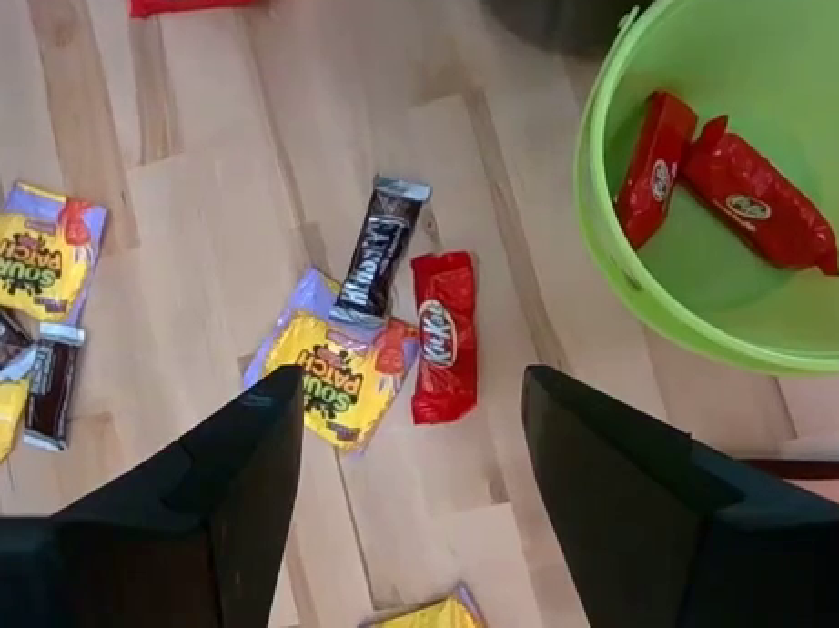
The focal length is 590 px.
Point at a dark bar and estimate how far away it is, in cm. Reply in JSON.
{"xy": [384, 246], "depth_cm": 32.1}
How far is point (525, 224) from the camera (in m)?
0.320
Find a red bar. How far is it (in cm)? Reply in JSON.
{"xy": [443, 339], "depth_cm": 30.8}
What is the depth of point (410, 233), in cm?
32.7
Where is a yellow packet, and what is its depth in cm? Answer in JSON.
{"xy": [335, 390], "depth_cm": 32.6}
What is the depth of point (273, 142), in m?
0.347
